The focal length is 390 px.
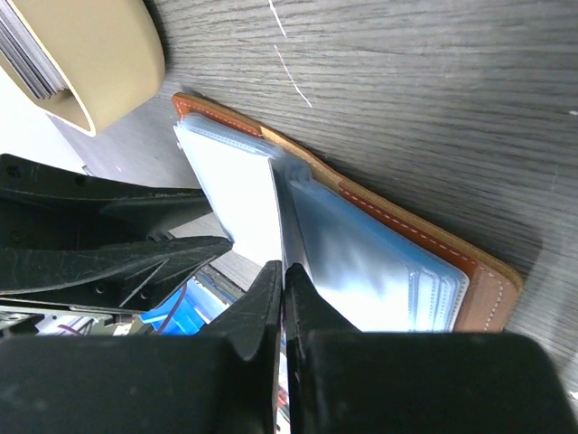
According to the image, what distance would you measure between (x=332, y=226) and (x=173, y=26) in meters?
0.097

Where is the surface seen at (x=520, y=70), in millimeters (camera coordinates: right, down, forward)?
(41, -26, 68)

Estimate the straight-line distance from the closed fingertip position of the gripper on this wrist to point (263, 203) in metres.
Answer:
0.032

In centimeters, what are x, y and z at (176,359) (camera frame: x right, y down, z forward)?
(-0.9, 1.2, 3.3)

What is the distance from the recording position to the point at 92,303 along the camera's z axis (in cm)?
21.6

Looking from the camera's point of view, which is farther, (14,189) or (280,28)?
(14,189)

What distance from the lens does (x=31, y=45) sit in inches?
8.24

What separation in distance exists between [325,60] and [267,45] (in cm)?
2.2

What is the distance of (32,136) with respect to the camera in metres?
0.741

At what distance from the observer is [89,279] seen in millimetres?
198

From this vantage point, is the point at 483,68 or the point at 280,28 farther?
the point at 280,28

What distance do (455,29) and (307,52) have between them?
43mm

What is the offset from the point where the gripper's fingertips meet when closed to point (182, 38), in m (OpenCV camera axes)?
(-0.038, -0.088, 0.000)

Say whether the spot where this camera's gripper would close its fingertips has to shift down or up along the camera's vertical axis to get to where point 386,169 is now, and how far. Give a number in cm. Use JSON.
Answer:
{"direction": "up", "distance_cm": 3.4}

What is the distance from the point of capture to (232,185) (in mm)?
177

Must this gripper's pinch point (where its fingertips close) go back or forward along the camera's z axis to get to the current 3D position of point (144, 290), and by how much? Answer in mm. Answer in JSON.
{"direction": "forward", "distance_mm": 91}

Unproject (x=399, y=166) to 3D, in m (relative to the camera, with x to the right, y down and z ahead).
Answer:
(0.031, -0.014, 0.108)

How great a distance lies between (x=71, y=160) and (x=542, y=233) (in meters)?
0.874

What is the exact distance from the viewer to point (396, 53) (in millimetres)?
85

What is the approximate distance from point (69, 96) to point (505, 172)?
0.801 ft

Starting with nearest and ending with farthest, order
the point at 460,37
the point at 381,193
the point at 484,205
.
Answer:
1. the point at 460,37
2. the point at 484,205
3. the point at 381,193

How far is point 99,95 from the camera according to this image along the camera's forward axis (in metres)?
0.146

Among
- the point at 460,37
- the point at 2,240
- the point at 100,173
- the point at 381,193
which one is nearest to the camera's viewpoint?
the point at 460,37

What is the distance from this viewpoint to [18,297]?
19.2 centimetres

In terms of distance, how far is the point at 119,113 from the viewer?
0.164m

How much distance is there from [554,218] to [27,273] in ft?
0.693
